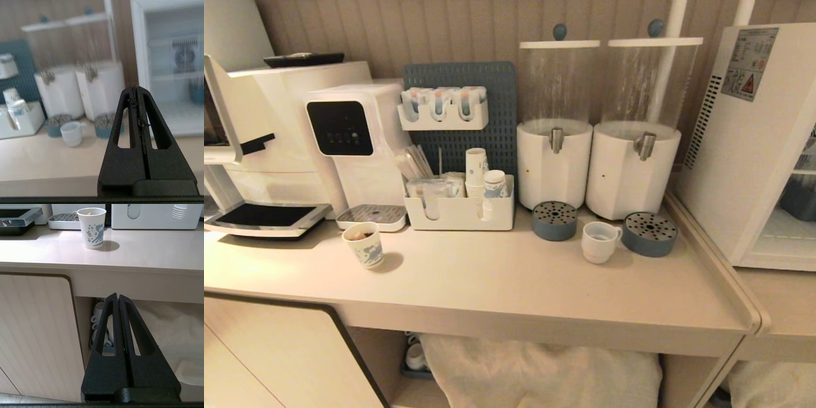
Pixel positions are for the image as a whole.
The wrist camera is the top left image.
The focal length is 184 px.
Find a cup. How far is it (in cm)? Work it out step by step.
Pixel: (71, 133)
Endpoints: (70, 122), (77, 146)
Span in pixels = √((77 − 70)² + (146 − 122)²) = 25 px
Physical span ≈ 9.8 cm
Distance from the camera = focal length × physical span ÷ span in pixels = 184 × 9.8 ÷ 25 = 72.1 cm
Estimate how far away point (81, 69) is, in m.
0.768
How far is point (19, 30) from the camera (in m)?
1.057
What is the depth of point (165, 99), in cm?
81.5
